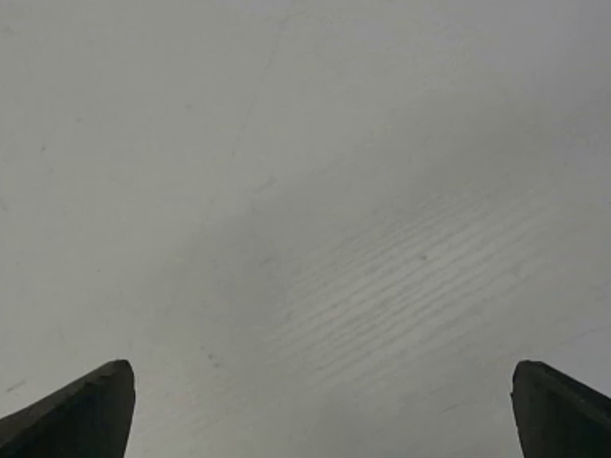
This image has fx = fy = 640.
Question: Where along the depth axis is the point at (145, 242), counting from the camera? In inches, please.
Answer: 11.2 in.

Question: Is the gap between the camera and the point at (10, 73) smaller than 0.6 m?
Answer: Yes.

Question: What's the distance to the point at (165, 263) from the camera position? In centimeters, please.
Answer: 27.8 cm.

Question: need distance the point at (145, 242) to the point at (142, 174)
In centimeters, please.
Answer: 3.1 cm.

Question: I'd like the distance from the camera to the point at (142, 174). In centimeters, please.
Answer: 28.9 cm.

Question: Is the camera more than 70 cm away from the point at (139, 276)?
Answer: No.

